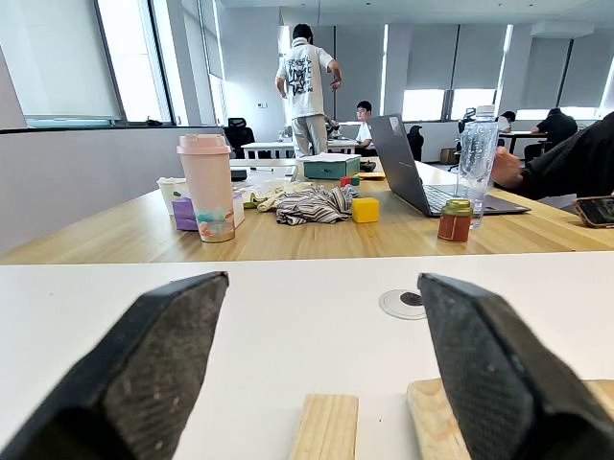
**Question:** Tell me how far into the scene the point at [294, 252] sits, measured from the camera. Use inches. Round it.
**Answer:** Close to 19 inches.

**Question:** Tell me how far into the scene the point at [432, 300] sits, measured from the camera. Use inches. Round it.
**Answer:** Close to 3 inches.

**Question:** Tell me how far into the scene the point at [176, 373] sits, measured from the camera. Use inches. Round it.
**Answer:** Close to 3 inches.

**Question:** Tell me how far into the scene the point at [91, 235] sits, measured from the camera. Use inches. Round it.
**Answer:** Close to 22 inches.

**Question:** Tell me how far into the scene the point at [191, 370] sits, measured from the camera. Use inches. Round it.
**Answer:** Close to 3 inches.

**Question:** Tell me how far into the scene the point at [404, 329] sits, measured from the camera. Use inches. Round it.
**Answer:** Close to 11 inches.

